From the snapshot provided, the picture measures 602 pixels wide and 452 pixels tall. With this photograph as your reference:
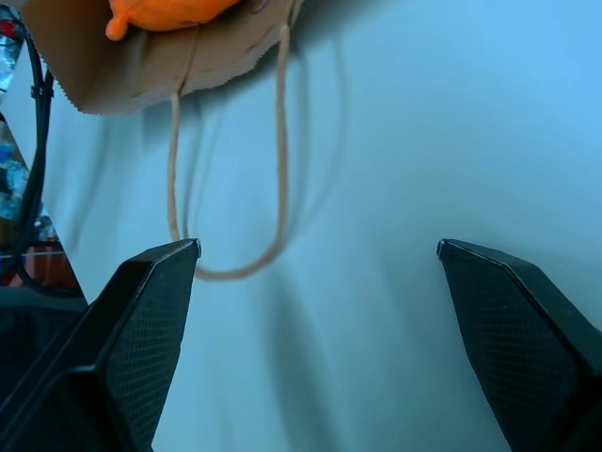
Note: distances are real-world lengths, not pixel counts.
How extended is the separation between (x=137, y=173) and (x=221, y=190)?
0.282 ft

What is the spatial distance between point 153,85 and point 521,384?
0.191 meters

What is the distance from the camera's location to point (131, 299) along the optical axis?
2.52 inches

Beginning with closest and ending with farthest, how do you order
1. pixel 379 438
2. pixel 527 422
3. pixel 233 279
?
pixel 527 422, pixel 379 438, pixel 233 279

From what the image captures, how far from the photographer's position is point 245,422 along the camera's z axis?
0.133m

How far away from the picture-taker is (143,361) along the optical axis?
65 mm

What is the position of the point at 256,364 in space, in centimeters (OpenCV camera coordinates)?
(-1.5, 5.1, 13.6)

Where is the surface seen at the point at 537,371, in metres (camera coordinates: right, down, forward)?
(0.042, 0.025, 0.063)

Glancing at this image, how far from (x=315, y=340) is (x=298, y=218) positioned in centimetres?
4.3

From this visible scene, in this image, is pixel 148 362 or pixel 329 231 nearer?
pixel 148 362

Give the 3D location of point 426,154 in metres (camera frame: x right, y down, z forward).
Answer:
(0.039, -0.021, 0.110)

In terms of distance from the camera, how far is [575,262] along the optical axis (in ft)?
0.283

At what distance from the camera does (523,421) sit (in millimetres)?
67

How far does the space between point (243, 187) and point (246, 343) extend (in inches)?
2.52

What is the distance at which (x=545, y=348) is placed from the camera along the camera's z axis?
61 millimetres

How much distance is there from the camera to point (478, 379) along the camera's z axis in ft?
0.265

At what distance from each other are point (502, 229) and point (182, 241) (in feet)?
0.276

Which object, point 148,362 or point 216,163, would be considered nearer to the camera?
point 148,362

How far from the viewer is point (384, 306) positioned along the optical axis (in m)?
0.109

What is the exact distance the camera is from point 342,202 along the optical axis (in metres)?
0.127

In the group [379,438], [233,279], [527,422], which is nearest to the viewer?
[527,422]

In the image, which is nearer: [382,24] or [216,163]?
[382,24]
